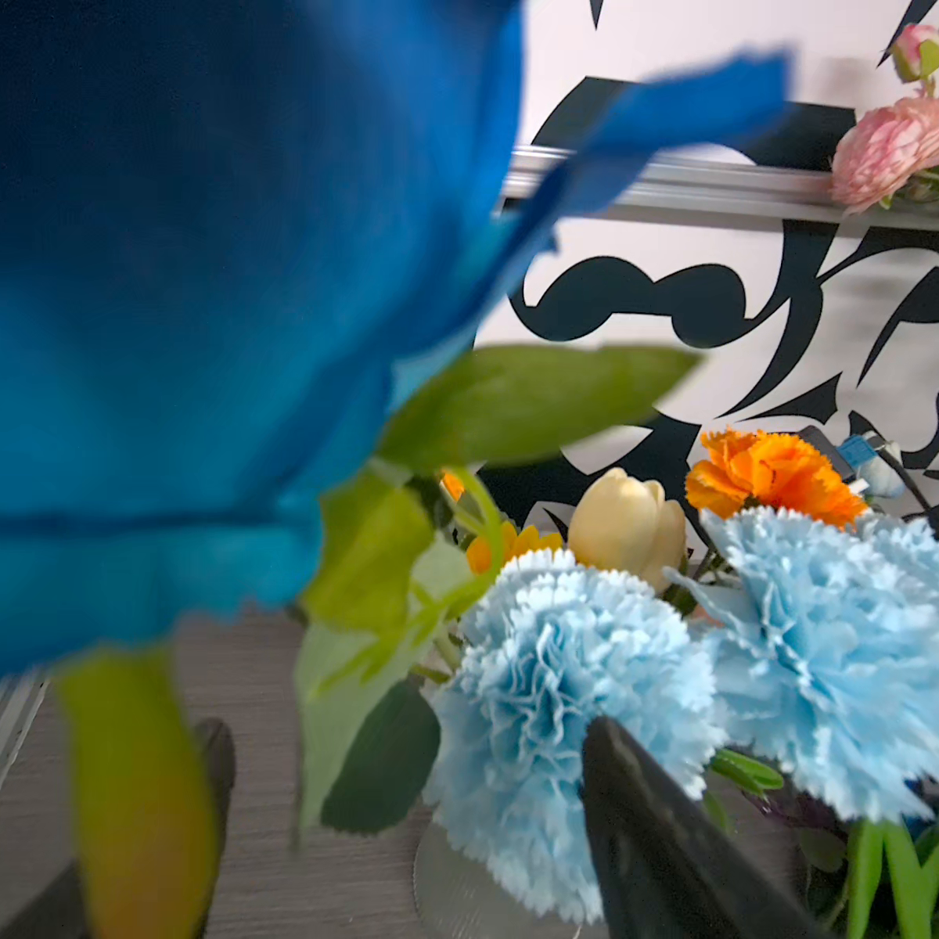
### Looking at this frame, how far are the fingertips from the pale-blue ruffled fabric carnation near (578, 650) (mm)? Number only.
47

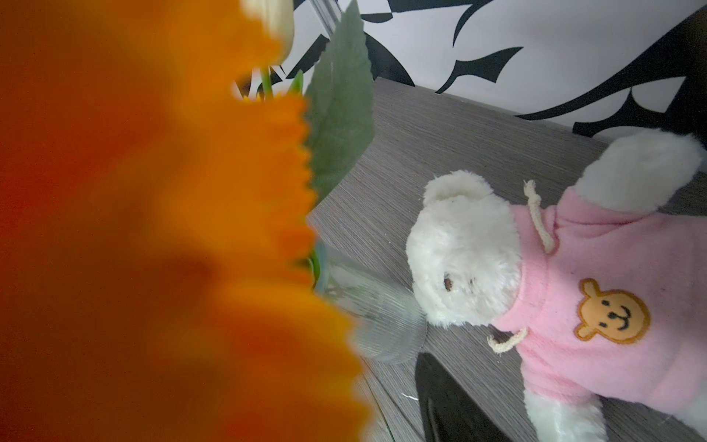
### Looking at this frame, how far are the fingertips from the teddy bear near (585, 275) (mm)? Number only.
176

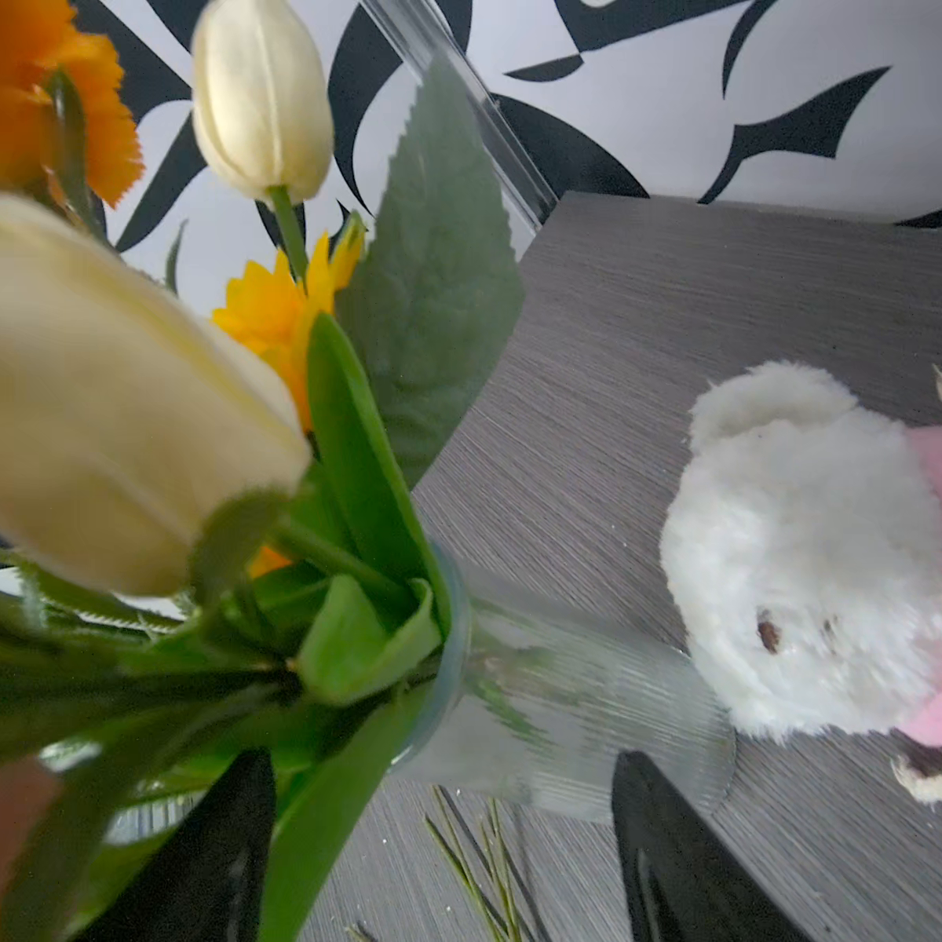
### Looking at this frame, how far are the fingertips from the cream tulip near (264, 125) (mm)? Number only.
138

